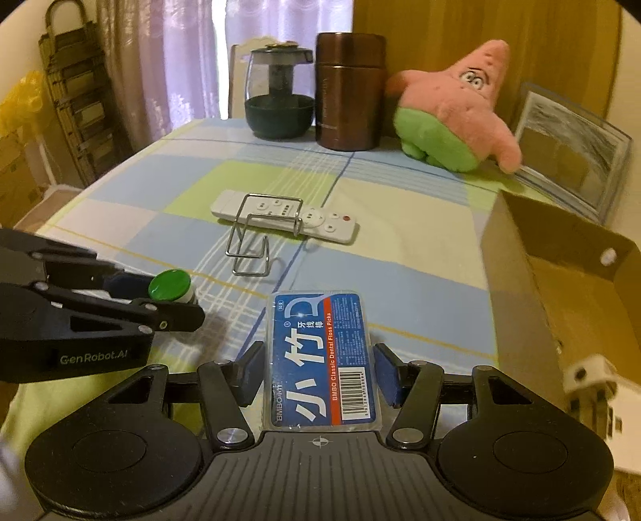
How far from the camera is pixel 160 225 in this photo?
28.9 centimetres

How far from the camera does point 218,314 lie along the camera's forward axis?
21.4 centimetres

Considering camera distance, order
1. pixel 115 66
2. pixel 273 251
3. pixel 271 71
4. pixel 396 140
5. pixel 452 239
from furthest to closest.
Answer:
pixel 115 66 → pixel 396 140 → pixel 271 71 → pixel 452 239 → pixel 273 251

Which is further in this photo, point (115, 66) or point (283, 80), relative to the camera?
point (115, 66)

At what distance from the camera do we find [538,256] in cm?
26.0

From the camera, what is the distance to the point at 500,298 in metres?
0.202

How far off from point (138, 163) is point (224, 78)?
114.2 cm

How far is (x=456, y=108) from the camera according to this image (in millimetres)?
323

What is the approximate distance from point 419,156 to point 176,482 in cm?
47.4

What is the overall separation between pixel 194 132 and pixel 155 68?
1329 mm

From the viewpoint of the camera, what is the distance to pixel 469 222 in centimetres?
30.9

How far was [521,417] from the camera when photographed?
0.182 ft

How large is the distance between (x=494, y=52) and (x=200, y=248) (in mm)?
484

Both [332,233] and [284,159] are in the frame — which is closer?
[332,233]

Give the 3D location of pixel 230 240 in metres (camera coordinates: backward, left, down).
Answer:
(-0.269, 0.083, -0.034)

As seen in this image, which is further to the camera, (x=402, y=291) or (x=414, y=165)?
(x=414, y=165)

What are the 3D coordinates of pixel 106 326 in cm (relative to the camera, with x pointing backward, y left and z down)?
(-10.2, 9.0, 2.0)

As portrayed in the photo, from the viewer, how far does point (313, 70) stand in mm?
409

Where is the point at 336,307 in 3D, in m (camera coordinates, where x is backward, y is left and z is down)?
(-0.148, -0.008, 0.015)

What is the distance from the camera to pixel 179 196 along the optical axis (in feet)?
1.087

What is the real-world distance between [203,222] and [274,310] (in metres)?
0.194

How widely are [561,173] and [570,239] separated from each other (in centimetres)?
21.1

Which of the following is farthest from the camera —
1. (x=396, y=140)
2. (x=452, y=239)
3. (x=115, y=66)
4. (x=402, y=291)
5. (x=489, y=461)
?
(x=115, y=66)
